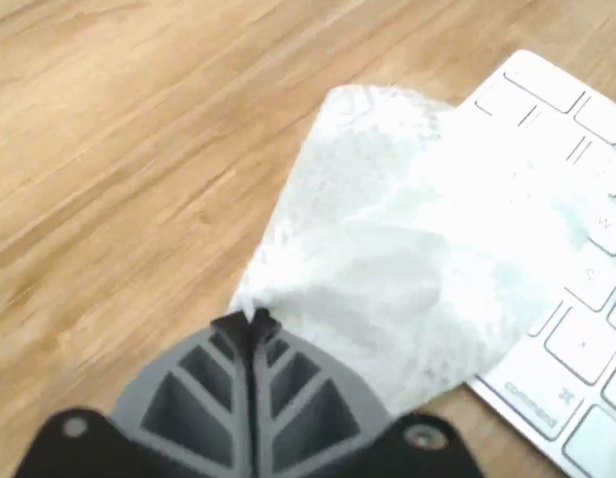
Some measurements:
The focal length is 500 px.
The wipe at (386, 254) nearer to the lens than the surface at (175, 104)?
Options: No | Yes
Yes
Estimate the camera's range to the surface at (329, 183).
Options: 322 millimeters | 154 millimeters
154 millimeters
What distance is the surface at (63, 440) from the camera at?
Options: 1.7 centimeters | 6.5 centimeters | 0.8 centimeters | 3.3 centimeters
6.5 centimeters
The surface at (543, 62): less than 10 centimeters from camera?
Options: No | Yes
No
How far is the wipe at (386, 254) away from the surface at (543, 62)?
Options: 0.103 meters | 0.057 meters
0.103 meters
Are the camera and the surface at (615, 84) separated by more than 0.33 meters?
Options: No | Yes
No
